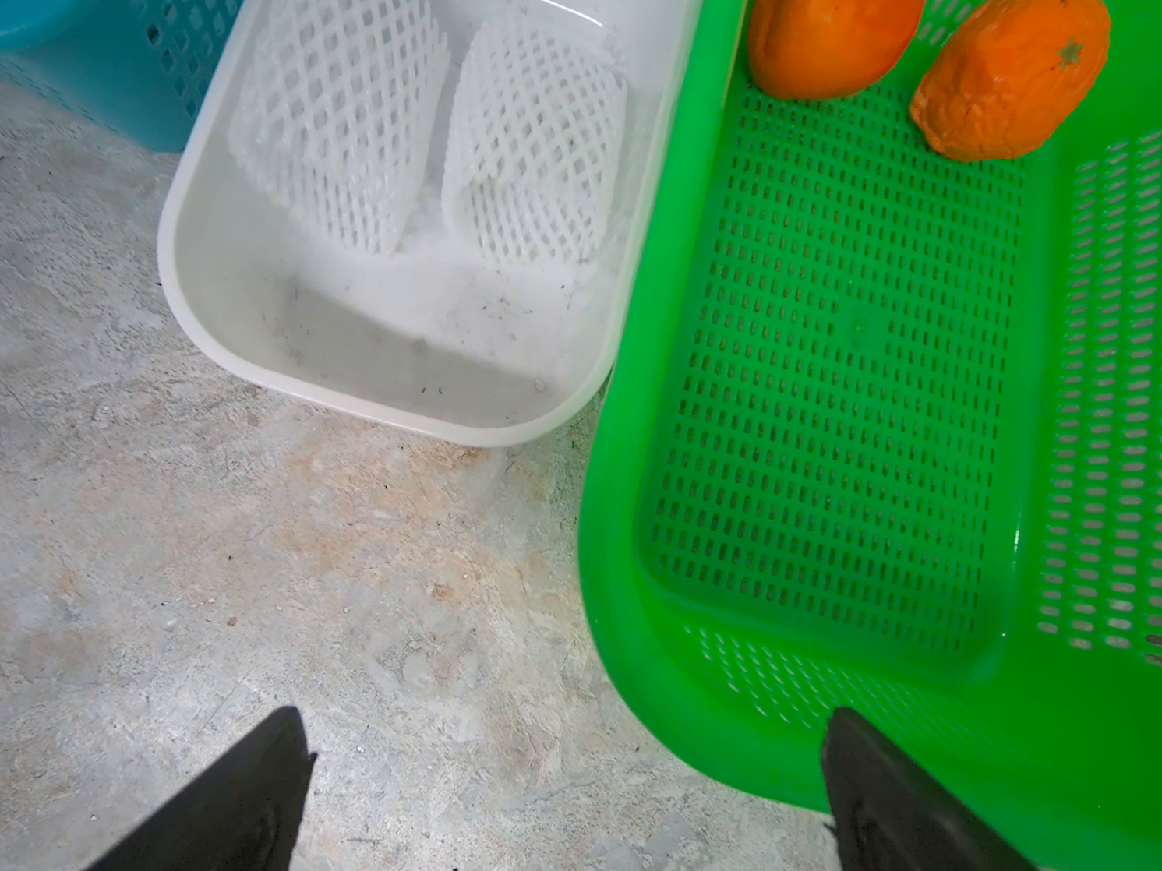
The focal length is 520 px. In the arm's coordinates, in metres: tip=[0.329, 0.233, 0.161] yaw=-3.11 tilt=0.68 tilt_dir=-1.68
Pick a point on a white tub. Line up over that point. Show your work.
White tub: pixel (187, 317)
Where the gripper would land: (523, 624)
Offset right in the picture ≈ -0.118 m
Offset up in the picture ≈ 0.101 m
Picture right, in the arm's axes = (cos(yaw), sin(yaw)) = (cos(-3.11), sin(-3.11)) = (-1.000, -0.032)
Picture up, in the arm's axes = (-sin(yaw), cos(yaw)) = (0.032, -1.000)
Move = offset right * picture right + offset up * picture up = -0.118 * (-1.000, -0.032) + 0.101 * (0.032, -1.000) = (0.121, -0.097) m
Target = tip + move = (0.329, 0.233) + (0.121, -0.097) = (0.450, 0.136) m
Distance to move = sqrt(0.121^2 + (-0.097)^2) = 0.155 m
Lined up to begin with (within 0.02 m)? 0.155 >= 0.02, so no
